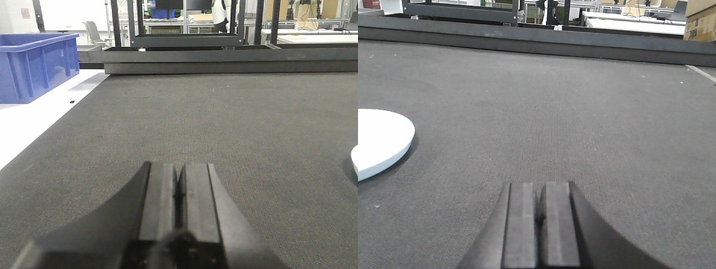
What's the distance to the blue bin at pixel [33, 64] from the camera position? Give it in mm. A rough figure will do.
Approx. 813 millimeters.
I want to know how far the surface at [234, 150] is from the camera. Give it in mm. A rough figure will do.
Approx. 447 millimeters.
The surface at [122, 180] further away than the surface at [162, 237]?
Yes.
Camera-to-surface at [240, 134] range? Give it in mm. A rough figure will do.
Approx. 508 millimeters.
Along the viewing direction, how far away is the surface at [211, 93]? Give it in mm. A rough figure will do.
Approx. 760 millimeters.
